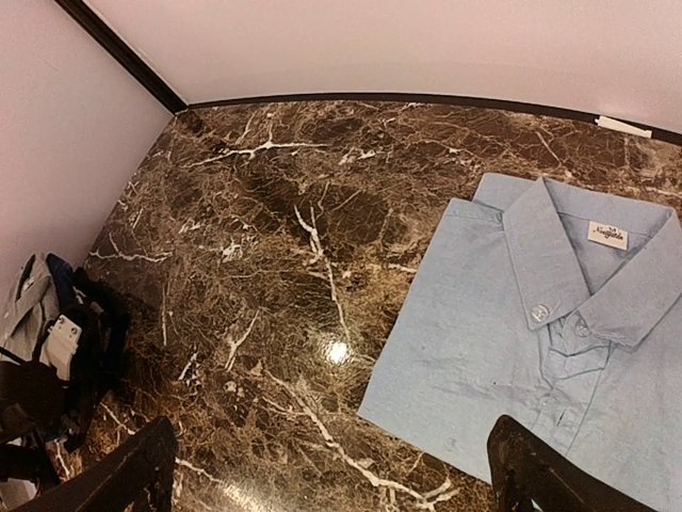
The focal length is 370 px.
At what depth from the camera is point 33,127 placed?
501 millimetres

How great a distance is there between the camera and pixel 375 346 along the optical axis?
296mm

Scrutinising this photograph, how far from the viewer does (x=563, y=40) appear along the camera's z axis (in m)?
0.256

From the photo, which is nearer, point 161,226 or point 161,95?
point 161,226

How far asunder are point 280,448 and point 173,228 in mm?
351

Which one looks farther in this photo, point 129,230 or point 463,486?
point 129,230

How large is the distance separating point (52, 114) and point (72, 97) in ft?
0.176

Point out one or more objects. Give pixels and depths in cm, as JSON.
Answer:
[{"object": "shirt", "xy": [533, 332], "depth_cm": 22.4}]

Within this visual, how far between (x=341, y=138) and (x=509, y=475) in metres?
0.401

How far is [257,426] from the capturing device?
0.309 m

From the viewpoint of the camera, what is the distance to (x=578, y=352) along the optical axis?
0.673 feet

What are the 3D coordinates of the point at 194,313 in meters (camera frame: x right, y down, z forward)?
(-0.161, 0.066, 0.406)

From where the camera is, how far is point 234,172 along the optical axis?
489mm

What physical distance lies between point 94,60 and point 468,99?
69.8 centimetres

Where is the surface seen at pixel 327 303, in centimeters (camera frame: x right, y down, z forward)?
(-0.4, 4.3, 33.4)

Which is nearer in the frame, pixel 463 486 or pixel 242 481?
pixel 463 486

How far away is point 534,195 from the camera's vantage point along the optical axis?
0.255 m

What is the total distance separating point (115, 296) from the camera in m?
0.501
